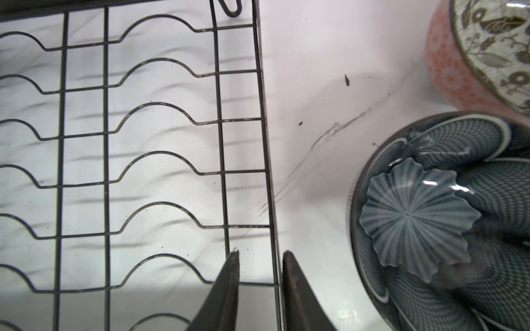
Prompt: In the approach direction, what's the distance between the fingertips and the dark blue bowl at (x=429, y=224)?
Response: Approx. 3.5cm.

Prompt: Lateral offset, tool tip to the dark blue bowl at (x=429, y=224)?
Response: Right: 12.3cm.

